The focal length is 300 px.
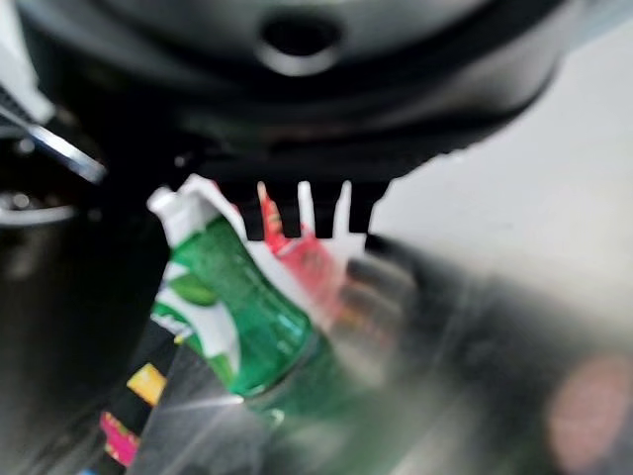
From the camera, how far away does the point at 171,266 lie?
0.120 metres

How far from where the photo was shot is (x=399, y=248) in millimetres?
129

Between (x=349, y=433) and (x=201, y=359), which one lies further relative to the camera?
(x=201, y=359)

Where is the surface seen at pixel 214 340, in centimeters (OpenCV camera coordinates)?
(-4.3, 3.9, 12.6)

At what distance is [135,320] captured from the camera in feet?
0.229

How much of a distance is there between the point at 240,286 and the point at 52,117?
0.282 ft

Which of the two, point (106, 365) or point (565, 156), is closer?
point (106, 365)

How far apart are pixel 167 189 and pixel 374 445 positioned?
7.5cm

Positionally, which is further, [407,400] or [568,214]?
[568,214]

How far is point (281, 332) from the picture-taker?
0.128m

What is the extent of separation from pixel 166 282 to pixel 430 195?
0.462 ft

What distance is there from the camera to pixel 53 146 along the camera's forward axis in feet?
0.189

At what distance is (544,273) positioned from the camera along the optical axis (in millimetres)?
77

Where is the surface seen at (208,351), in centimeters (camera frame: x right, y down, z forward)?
(-4.6, 4.4, 12.7)

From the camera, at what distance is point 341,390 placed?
0.093 m

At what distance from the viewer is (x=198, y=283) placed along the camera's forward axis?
0.405 ft

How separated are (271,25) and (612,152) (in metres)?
0.113
